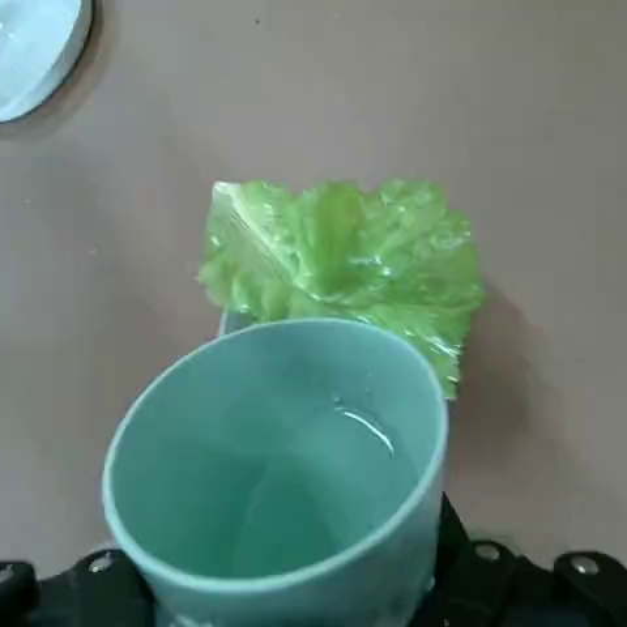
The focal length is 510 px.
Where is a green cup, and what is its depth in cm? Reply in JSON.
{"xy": [277, 472], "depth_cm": 15.3}
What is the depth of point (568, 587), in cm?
9.2
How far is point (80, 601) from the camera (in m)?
0.088
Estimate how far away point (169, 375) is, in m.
0.127
